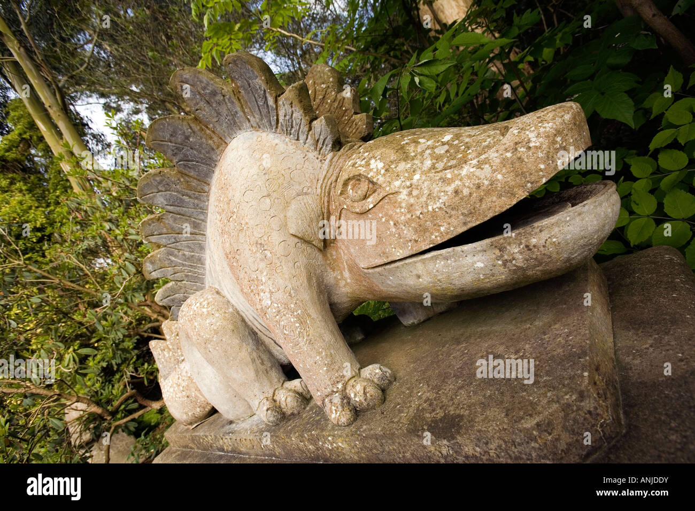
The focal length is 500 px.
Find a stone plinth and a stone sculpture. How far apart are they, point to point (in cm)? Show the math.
Stone plinth: at (456, 389), depth ≈ 98.3 cm
Stone sculpture: at (336, 233), depth ≈ 116.4 cm
Offset across the image ≈ 39.9 cm
Depth offset = 116.4 - 98.3 = 18.1 cm
Distance = √(offset across the image² + depth offset²) = √(39.9² + 18.1²) = 43.8 cm
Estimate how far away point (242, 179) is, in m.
1.186
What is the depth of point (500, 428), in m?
0.837
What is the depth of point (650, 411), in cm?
80.5
